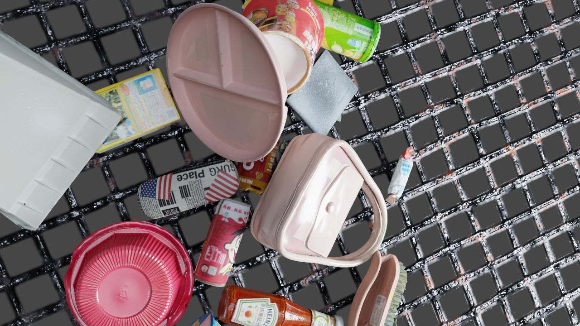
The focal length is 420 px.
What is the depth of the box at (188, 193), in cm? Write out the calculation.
Edge pixels: (139, 203), (238, 174)
Physical size ≈ 16.0 cm
Apparent size = √((238 − 139)² + (203 − 174)²) = 103 px
Distance from the camera = focal length × physical size / apparent size = 420 × 16.0 / 103 = 65.2 cm
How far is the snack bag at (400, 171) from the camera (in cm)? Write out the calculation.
Edge pixels: (411, 146), (390, 204)
Physical size ≈ 10.9 cm
Apparent size = √((411 − 390)² + (204 − 146)²) = 62 px
Distance from the camera = focal length × physical size / apparent size = 420 × 10.9 / 62 = 73.8 cm
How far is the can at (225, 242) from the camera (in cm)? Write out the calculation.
Edge pixels: (236, 200), (208, 284)
Physical size ≈ 14.0 cm
Apparent size = √((236 − 208)² + (284 − 200)²) = 89 px
Distance from the camera = focal length × physical size / apparent size = 420 × 14.0 / 89 = 66.1 cm
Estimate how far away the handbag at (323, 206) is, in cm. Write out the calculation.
Edge pixels: (251, 217), (387, 217)
Physical size ≈ 21.9 cm
Apparent size = 387 − 251 = 136 px
Distance from the camera = focal length × physical size / apparent size = 420 × 21.9 / 136 = 67.6 cm
